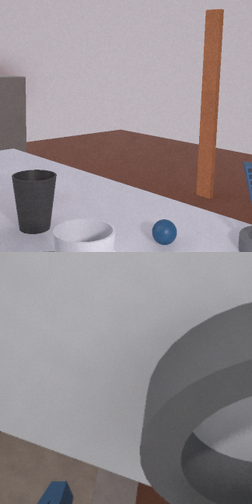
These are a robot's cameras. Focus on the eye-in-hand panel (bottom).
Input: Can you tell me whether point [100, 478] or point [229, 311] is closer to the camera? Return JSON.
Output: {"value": "point [229, 311]"}
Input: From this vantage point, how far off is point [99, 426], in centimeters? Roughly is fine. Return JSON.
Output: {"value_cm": 18}
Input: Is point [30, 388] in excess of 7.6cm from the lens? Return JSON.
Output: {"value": true}
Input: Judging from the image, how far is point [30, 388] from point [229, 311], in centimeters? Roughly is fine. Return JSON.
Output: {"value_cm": 8}
